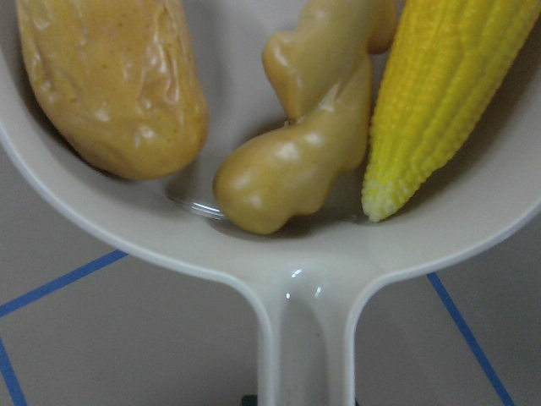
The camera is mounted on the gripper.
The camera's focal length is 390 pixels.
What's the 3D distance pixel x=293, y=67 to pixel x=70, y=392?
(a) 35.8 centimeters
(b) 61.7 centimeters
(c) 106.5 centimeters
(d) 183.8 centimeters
a
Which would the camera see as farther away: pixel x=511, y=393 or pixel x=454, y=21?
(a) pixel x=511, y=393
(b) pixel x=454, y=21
a
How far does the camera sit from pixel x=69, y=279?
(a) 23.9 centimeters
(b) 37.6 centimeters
b
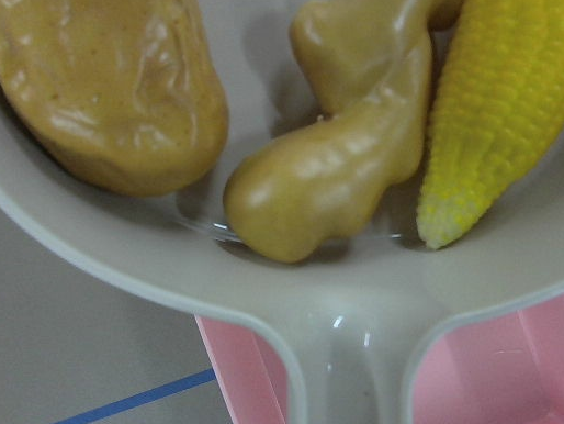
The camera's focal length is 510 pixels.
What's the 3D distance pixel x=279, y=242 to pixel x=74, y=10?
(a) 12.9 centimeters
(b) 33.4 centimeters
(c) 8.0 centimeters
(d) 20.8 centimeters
c
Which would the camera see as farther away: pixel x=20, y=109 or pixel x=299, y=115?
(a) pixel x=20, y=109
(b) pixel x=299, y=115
b
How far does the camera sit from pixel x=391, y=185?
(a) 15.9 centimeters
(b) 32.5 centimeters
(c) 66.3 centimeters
a
